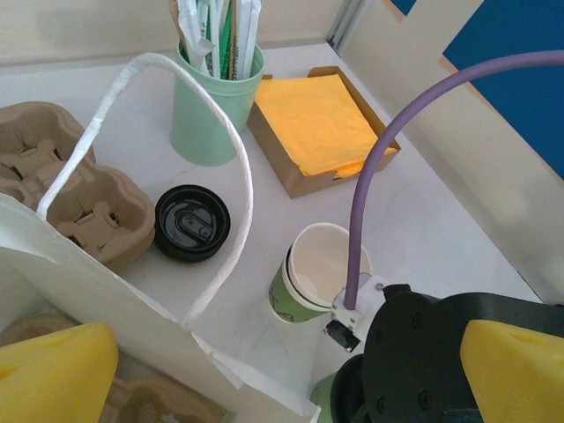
Input: How far to the left or right of where the gripper is pointing is the black lid at 192,220?
Output: Left: 4.5 in.
Input: What's the approach distance from the fingertips to the black lid at 192,220?
Output: Roughly 12.0 in.
